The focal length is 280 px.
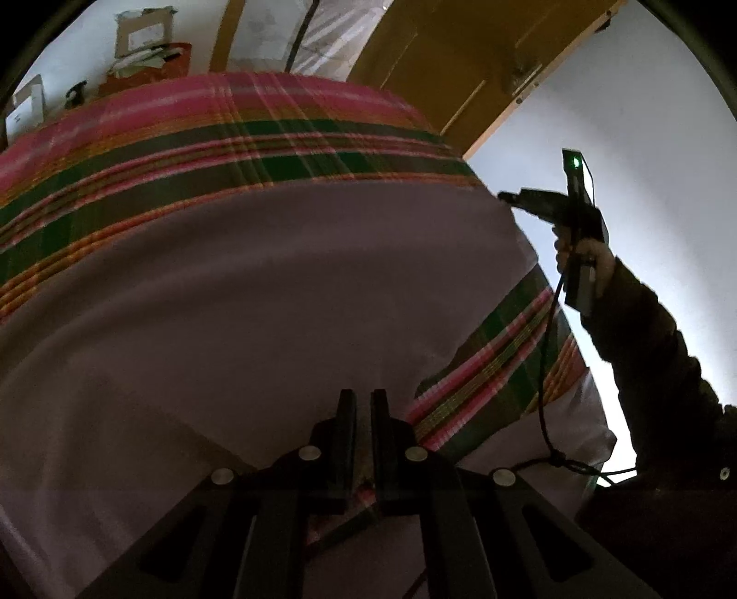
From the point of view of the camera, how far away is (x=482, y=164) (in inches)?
37.96

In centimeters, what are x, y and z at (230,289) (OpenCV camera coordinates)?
(-7.3, -1.9, 14.0)

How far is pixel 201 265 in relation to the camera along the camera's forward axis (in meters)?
0.135

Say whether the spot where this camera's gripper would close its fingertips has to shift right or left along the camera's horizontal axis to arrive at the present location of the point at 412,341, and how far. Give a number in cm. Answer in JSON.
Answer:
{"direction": "right", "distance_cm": 3.0}

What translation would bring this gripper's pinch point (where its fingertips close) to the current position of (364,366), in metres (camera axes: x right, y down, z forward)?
(-0.001, -0.011, 0.026)

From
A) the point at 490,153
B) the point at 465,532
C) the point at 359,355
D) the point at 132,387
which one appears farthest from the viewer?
the point at 490,153

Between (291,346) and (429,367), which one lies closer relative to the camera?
(291,346)

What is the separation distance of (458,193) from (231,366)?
11.47 inches

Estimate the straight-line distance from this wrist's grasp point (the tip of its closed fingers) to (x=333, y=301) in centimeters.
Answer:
6.3

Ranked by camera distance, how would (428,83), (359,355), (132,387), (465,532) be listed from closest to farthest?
(465,532) < (132,387) < (359,355) < (428,83)

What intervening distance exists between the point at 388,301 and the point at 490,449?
0.440ft

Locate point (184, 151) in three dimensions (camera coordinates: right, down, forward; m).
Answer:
(-0.156, -0.148, 0.172)

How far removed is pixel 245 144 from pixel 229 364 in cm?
20.0

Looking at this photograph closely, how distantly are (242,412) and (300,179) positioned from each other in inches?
7.28

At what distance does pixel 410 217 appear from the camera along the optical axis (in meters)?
0.231

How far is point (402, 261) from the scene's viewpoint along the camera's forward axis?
204mm

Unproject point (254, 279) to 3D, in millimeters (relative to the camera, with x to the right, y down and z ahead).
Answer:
(-62, -25, 148)

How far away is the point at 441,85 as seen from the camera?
2.002ft

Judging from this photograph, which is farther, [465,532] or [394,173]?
[394,173]

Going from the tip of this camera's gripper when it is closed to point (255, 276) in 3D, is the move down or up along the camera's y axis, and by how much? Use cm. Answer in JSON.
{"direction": "up", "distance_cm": 6.1}

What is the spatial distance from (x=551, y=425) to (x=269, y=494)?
0.260 meters

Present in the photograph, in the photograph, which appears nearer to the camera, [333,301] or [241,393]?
[241,393]

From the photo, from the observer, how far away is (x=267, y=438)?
0.122m

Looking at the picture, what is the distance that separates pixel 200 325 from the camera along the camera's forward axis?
0.127m

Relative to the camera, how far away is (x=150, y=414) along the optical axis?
0.327ft

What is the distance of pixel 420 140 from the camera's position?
1.107 feet

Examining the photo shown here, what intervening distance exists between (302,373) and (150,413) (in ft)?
0.269
